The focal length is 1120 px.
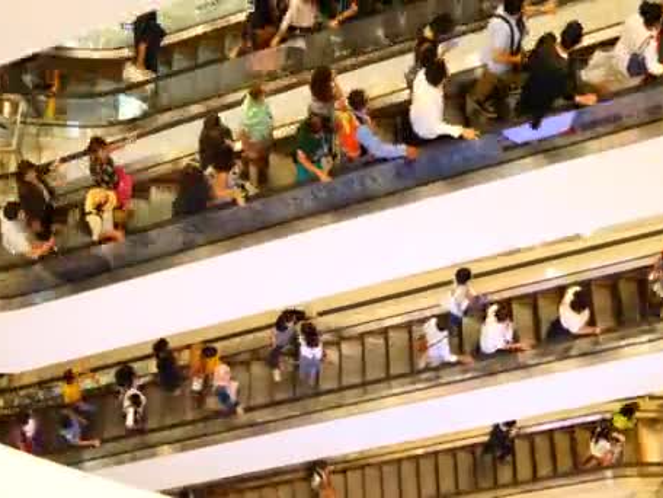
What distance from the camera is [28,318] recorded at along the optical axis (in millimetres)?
10703

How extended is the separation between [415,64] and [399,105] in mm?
561

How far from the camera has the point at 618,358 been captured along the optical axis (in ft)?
34.6

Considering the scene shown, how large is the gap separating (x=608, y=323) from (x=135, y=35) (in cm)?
555

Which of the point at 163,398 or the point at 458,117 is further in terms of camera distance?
the point at 163,398

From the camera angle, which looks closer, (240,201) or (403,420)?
(240,201)

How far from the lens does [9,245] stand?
1017 centimetres

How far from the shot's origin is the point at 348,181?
9.15 m

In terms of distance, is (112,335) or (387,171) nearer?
(387,171)

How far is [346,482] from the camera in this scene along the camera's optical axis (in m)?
14.0

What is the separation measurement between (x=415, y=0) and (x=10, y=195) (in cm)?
441

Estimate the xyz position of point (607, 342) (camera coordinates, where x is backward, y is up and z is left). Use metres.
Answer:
(-10.54, -0.88, -2.60)

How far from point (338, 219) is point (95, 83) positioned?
4506 millimetres

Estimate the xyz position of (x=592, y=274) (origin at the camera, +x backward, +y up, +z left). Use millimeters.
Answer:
(-11130, -253, -2598)

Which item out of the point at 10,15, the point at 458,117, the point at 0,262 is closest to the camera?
the point at 10,15

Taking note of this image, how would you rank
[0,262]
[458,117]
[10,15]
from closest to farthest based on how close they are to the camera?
[10,15], [458,117], [0,262]

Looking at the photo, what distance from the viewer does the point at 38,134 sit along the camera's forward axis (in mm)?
11518

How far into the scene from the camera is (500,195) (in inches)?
356

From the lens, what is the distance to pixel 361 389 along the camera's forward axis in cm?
1129

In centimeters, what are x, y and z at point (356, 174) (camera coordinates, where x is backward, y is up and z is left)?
(-908, 61, -21)

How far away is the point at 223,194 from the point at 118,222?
1.22 m

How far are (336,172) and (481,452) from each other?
18.4 feet

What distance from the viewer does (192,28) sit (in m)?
12.2
